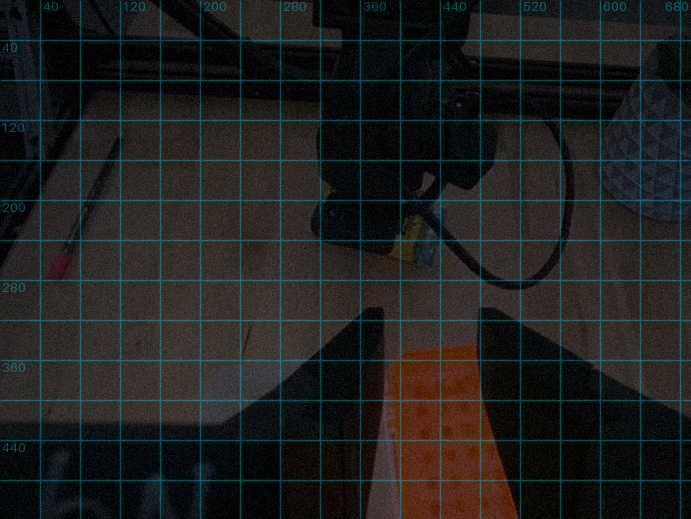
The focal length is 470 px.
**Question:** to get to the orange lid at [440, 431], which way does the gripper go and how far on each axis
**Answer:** right by 0.030 metres, down by 0.187 metres, forward by 0.185 metres

